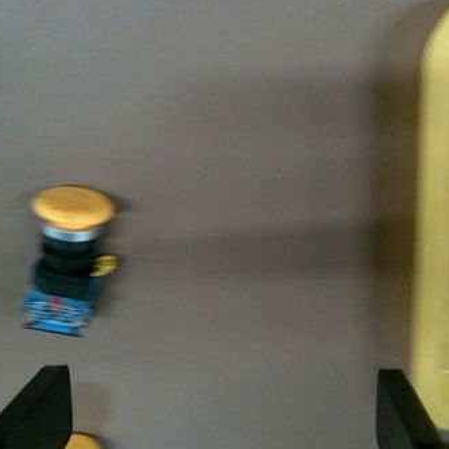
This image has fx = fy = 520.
How much length does the yellow button at 68,206 have (millimetres)? Answer in a sentence. I make the yellow button at 68,206 about 41 mm.
Depth of the yellow button at 68,206 from the viewer (millimetres)? Tell me briefly. Somewhere near 267 mm.
